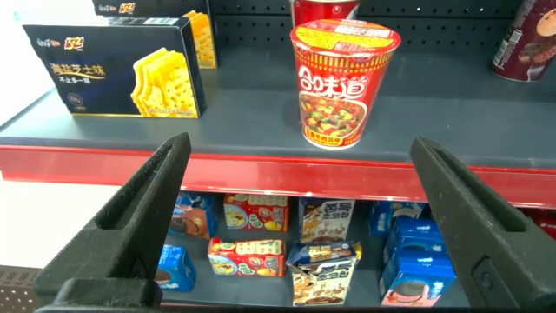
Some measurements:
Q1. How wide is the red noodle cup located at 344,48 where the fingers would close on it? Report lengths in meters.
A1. 0.076

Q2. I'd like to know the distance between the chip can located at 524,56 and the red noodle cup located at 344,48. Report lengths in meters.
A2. 0.334

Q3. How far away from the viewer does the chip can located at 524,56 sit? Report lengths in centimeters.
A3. 38.9

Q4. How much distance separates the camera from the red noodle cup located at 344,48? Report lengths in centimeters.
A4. 22.7

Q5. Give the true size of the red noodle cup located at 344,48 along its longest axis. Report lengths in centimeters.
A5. 12.0

